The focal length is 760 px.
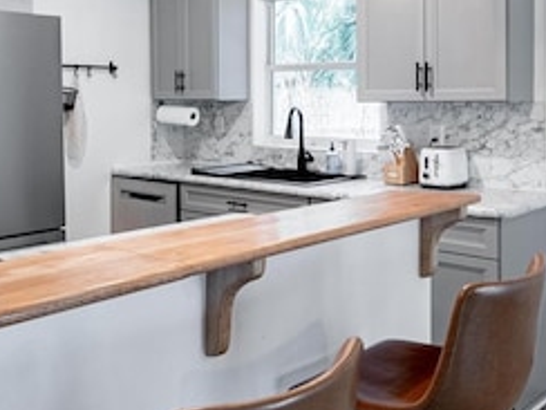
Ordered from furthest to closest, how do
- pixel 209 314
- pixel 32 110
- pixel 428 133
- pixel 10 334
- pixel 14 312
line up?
pixel 428 133, pixel 32 110, pixel 209 314, pixel 10 334, pixel 14 312

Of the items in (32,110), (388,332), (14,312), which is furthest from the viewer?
(32,110)

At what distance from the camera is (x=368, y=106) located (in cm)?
444

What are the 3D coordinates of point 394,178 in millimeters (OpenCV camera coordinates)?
(615, -149, 4013)

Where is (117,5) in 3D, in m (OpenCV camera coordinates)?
(-1.00, -1.28, 4.71)

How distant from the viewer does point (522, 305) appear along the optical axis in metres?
1.87

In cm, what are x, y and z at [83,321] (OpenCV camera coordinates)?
(-36, 22, 144)

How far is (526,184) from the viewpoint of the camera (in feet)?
12.7

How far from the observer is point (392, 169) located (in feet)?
13.2

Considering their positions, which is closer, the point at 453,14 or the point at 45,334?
the point at 45,334

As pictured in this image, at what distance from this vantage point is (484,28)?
357cm

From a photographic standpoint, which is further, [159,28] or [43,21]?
[159,28]

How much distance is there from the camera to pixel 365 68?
3992 mm

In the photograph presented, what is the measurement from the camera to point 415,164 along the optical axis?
158 inches

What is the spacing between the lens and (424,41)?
377 cm

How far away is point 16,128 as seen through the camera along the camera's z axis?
3.35m

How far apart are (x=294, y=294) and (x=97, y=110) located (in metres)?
3.04

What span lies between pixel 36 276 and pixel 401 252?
1343mm

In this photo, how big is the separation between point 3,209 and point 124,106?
1.65 meters

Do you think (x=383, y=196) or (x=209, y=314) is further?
(x=383, y=196)

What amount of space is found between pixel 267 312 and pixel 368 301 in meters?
0.47

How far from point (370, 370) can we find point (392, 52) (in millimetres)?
2217

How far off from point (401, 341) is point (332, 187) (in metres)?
1.80
